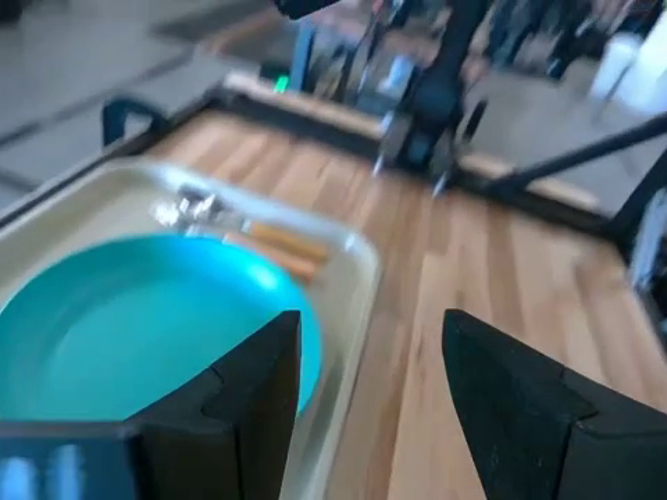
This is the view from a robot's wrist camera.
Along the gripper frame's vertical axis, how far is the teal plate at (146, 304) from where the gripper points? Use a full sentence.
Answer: The TCP, moving up or down in gripper coordinates to center on the teal plate at (146, 304), needs to go 12.9cm down.
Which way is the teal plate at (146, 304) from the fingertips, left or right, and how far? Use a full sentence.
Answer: The lateral offset of the teal plate at (146, 304) from the gripper fingertips is 18.6cm to the left.
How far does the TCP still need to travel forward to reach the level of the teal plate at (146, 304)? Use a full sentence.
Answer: Depth-wise, along the approach, the teal plate at (146, 304) lies in front of the fingers by 27.5cm.
